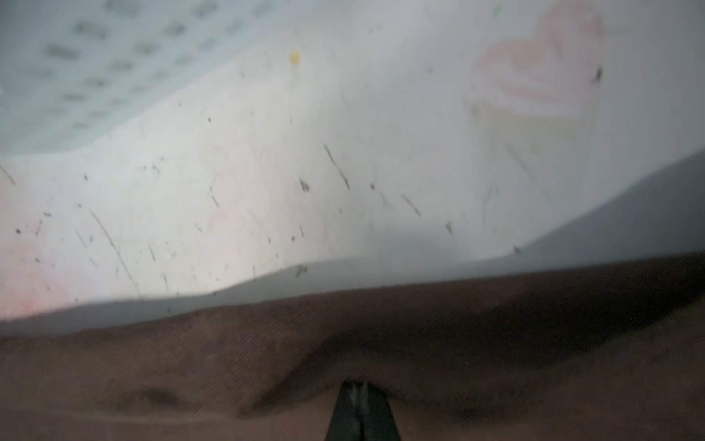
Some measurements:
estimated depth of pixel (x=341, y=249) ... 10 cm
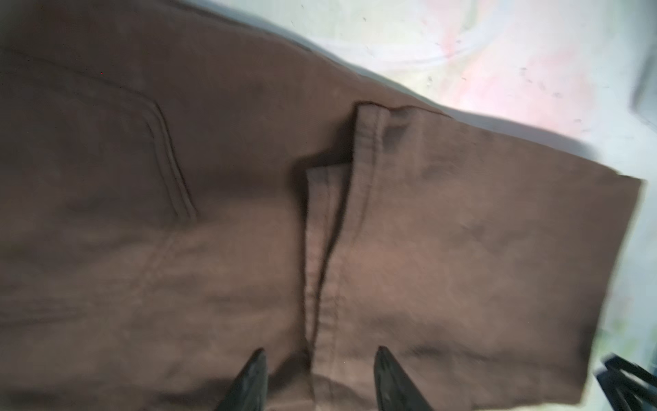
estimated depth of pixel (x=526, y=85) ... 22 cm
